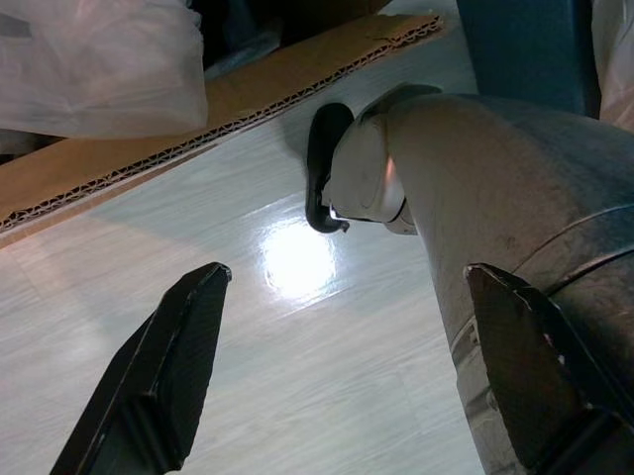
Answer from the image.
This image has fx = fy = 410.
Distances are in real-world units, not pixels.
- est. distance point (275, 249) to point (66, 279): 29 cm
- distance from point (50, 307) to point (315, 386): 41 cm
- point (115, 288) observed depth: 56 cm
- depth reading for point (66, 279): 54 cm
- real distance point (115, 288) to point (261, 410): 29 cm
